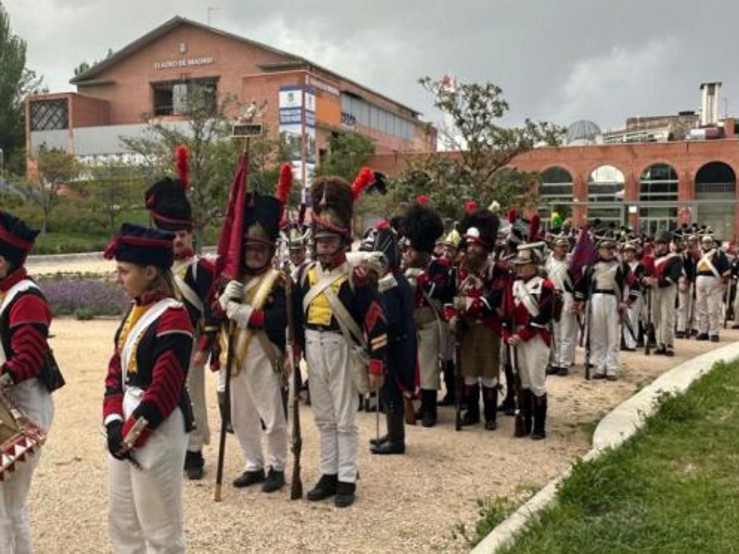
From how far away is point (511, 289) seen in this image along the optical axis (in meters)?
7.77

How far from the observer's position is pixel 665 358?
1267 centimetres

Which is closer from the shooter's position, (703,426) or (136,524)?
(136,524)

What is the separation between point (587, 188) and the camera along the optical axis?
163 ft

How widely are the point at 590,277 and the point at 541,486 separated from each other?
5137 millimetres

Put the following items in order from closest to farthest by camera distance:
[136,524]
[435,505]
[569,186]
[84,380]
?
[136,524] < [435,505] < [84,380] < [569,186]

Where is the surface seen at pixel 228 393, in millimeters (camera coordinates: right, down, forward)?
(-1081, 895, 5938)

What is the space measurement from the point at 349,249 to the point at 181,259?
4.60ft

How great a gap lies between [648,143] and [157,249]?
4940 centimetres

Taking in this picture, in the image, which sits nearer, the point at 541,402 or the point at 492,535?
the point at 492,535

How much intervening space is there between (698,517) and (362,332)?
8.22 ft

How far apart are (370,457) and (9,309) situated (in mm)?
3857

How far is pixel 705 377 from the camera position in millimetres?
9633

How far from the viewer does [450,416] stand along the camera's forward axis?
8.82m

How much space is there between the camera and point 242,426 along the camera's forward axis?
6.17m

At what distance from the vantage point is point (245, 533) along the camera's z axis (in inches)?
203

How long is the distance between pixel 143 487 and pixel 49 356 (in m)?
0.96

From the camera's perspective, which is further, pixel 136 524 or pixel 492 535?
pixel 492 535

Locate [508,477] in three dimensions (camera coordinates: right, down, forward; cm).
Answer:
(112, 164, 656)

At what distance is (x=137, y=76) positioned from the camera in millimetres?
59315

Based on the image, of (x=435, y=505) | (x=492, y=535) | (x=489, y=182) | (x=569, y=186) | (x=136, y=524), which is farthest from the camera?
(x=569, y=186)

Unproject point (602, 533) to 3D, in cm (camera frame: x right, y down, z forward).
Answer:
(142, 157, 498)

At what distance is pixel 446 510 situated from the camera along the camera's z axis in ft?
18.8
